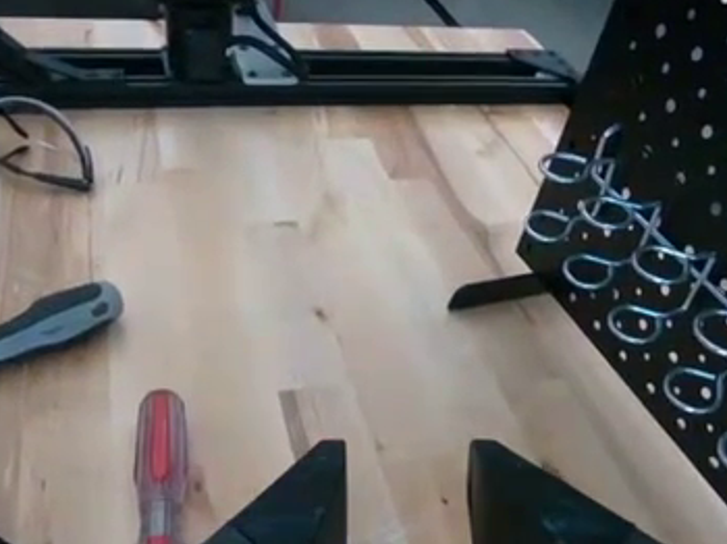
Which way should the wrist camera pan, right or left, to push the dark handle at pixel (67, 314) out of the image soonest?
Answer: Right.
If the dark handle slid sideways at a constant speed, which way, left or right, would get it out of the photo later?
Answer: Right.
